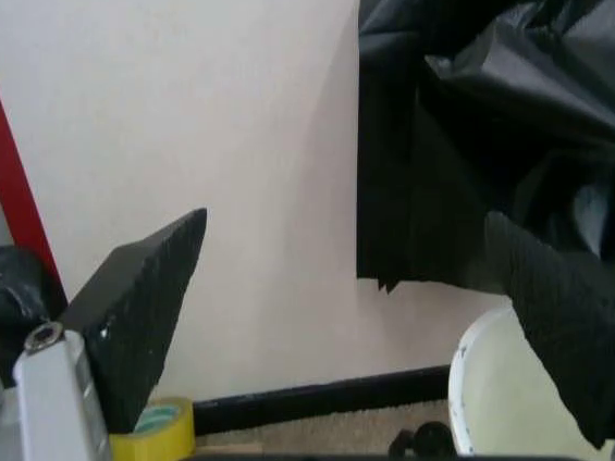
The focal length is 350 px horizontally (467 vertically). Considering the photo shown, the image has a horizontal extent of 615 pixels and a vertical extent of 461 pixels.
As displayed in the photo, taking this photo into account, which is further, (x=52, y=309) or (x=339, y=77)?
(x=52, y=309)

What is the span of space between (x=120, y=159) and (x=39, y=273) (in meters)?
0.32

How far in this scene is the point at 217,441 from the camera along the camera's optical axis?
0.60 m

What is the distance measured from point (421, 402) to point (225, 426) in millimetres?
345

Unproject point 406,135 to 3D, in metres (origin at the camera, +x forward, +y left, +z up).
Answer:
(0.404, -0.116, 0.083)

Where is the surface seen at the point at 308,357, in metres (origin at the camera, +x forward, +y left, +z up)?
(0.587, -0.003, -0.159)

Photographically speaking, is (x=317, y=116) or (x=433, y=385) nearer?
(x=317, y=116)

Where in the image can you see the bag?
(514, 122)

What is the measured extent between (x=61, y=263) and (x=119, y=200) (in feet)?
0.40

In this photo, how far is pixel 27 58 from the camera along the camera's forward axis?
17.09 inches

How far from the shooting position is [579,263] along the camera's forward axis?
8.8cm

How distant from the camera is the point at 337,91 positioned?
0.46m

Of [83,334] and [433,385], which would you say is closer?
[83,334]

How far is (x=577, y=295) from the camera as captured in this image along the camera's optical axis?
8.0cm

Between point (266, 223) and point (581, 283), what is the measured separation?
0.45 m

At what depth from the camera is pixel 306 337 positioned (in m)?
0.57

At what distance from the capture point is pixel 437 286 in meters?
0.56

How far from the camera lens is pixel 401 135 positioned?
15.88 inches
